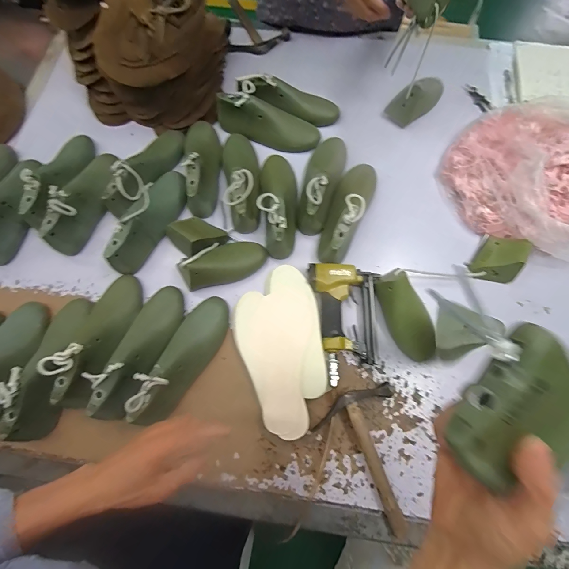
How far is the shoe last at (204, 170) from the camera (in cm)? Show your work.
Endpoints: (205, 121), (196, 217)
True size ≈ 21.1 cm
Apparent size = √((205 - 196)² + (217 - 121)²) = 96 px
Focal length ≈ 290 px
Depth = focal length × true size / apparent size = 290 × 21.1 / 96 = 63.7 cm
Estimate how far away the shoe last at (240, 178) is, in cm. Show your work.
Endpoints: (239, 134), (244, 233)
True size ≈ 21.8 cm
Apparent size = √((244 - 239)² + (233 - 134)²) = 99 px
Depth = focal length × true size / apparent size = 290 × 21.8 / 99 = 63.9 cm
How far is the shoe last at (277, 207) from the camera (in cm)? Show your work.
Endpoints: (277, 155), (277, 259)
True size ≈ 22.0 cm
Apparent size = 259 - 155 = 104 px
Depth = focal length × true size / apparent size = 290 × 22.0 / 104 = 61.3 cm
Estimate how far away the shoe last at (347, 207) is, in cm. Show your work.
Endpoints: (367, 164), (321, 262)
True size ≈ 22.6 cm
Apparent size = √((367 - 321)² + (262 - 164)²) = 108 px
Depth = focal length × true size / apparent size = 290 × 22.6 / 108 = 60.7 cm
